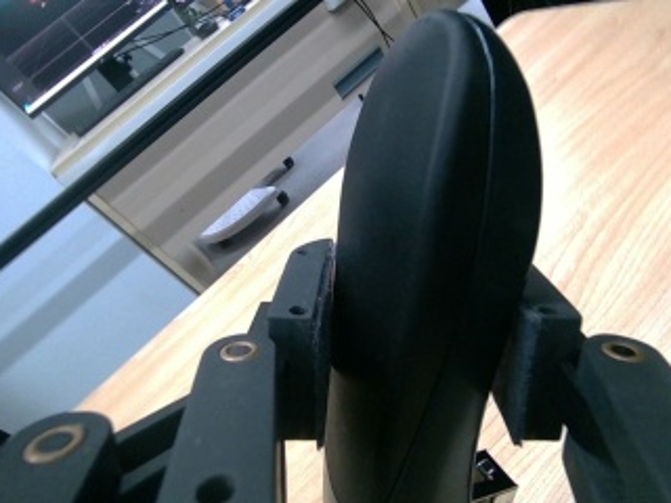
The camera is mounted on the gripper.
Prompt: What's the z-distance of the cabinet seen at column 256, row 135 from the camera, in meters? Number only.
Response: 1.538

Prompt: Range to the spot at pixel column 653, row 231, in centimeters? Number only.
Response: 27.4

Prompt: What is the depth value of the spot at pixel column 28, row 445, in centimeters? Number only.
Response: 5.6

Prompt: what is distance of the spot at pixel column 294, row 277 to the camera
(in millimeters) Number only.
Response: 90

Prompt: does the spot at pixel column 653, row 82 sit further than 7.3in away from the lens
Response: Yes

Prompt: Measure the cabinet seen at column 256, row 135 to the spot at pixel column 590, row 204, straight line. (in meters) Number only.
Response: 1.348

